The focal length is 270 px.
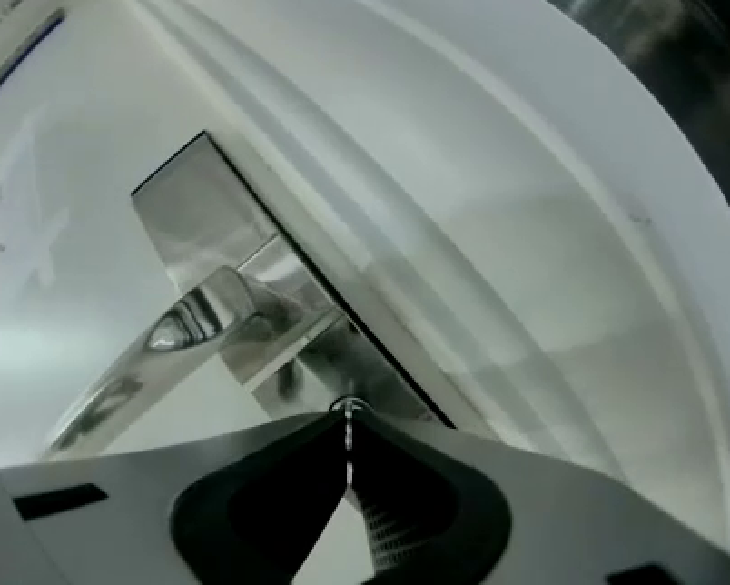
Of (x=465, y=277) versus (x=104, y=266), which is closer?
(x=465, y=277)

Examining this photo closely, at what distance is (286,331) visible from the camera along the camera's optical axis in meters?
0.129

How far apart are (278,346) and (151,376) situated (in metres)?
0.061

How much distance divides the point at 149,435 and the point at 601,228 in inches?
10.73

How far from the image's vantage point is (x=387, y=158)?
11.6cm

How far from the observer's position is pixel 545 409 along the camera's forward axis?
0.111m

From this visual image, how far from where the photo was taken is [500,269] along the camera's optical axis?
0.111 meters

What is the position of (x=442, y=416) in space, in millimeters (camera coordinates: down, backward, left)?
(66, -137, -41)

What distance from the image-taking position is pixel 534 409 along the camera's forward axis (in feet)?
0.366

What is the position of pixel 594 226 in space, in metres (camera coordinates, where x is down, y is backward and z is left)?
(-0.028, -0.100, -0.103)

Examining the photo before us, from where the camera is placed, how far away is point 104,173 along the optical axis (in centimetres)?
15.0

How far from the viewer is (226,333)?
0.081 meters

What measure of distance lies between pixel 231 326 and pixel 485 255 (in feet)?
0.338

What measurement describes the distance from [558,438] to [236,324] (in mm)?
151

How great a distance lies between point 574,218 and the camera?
10.2 centimetres

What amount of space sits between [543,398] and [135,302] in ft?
0.775

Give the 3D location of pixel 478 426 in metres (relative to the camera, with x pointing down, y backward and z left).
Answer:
(0.073, -0.136, -0.062)

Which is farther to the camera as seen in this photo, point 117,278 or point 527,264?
point 117,278

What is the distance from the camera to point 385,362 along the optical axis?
5.22 inches

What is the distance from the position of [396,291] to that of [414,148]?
0.066 m
